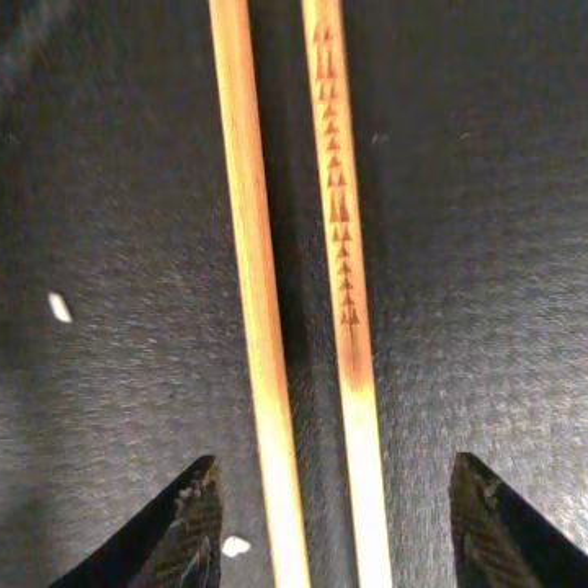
how far the wooden chopstick at x=236, y=57 from gripper fingers
A) 0.09 m B) 0.05 m
A
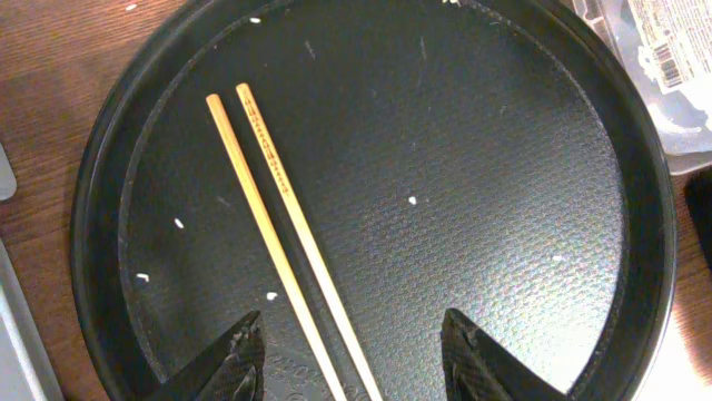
how far the wooden chopstick at x=228, y=137 from gripper fingers
A) 0.27 m B) 0.17 m
B
